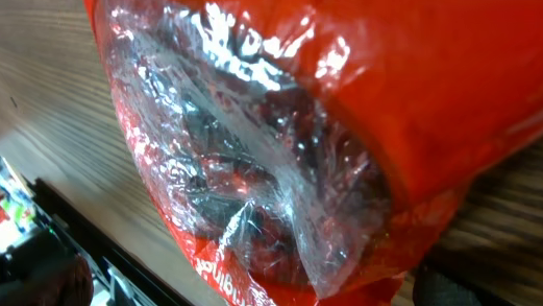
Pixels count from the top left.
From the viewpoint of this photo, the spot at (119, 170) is 0.226 m away.
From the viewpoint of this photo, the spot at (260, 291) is 0.098 m away.
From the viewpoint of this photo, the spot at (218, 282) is 0.109 m away.
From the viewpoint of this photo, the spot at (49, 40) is 0.183 m away.
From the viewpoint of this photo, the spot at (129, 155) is 0.199 m away.
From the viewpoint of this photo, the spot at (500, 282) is 0.084 m away.
